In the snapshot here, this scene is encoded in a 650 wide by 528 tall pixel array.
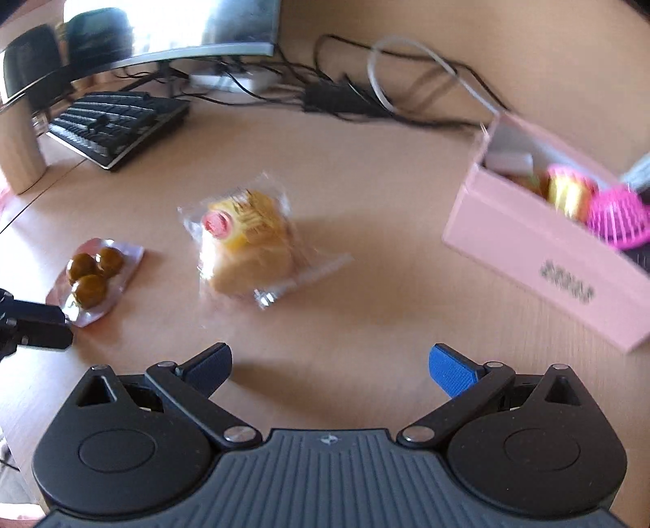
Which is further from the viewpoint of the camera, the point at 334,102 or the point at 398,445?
the point at 334,102

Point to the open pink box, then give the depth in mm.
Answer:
(540, 260), 170 mm

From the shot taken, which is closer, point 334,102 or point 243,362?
point 243,362

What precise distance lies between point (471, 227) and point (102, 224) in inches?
12.25

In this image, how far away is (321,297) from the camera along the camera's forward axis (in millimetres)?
184

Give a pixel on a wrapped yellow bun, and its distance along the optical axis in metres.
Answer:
(248, 244), 0.158 metres

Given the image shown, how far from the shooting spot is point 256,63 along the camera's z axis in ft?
1.377

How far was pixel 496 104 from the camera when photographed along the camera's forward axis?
1.003 feet

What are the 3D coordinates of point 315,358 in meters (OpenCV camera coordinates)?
(-0.009, 0.047, 0.158)

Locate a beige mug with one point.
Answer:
[20, 150]

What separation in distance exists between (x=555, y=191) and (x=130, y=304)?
1.142 ft

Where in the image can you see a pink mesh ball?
(618, 219)

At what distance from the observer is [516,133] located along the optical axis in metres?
0.271

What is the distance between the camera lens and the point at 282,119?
13.73 inches

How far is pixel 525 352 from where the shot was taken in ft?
0.525

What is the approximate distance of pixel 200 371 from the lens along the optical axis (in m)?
0.098

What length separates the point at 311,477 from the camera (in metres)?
0.045

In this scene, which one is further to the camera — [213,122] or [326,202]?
[213,122]

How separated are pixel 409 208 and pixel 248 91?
34.0 centimetres

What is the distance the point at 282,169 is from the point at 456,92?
0.863 ft

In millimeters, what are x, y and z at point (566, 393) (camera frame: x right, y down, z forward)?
(73, 38, 66)
